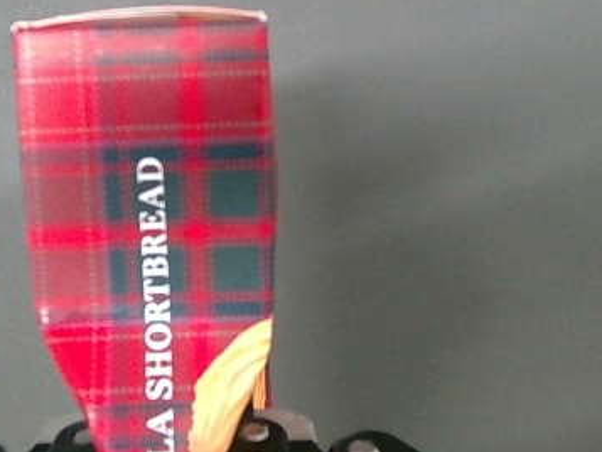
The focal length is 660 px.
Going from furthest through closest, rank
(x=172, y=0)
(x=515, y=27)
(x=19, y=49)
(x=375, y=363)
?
1. (x=375, y=363)
2. (x=515, y=27)
3. (x=172, y=0)
4. (x=19, y=49)

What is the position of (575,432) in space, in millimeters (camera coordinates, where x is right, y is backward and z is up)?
(149, -389, -112)

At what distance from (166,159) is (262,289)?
0.088 feet

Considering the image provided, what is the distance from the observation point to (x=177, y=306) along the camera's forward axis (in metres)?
0.11

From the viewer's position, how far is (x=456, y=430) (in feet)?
1.25

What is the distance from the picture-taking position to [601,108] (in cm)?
35.1

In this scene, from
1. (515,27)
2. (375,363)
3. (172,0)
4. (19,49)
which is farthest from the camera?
(375,363)

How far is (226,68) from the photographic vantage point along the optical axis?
10.3 centimetres

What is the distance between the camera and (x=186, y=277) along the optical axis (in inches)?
4.21

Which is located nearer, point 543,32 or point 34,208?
point 34,208

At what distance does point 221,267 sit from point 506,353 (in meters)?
0.30

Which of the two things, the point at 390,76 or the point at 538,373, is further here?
the point at 538,373

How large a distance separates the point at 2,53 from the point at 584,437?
1.233 feet

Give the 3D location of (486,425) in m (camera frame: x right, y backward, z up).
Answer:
(0.100, -0.383, -0.109)

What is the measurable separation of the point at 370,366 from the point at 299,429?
0.23 meters

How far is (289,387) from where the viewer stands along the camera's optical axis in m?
0.37

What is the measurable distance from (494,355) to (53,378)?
0.788 feet

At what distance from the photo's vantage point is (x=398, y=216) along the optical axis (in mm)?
352

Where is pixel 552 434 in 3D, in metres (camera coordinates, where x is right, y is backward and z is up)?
(0.137, -0.388, -0.113)

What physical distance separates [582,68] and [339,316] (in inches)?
7.07

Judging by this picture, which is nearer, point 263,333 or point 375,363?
point 263,333

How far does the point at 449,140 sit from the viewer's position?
0.35 metres

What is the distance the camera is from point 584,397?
0.39 m
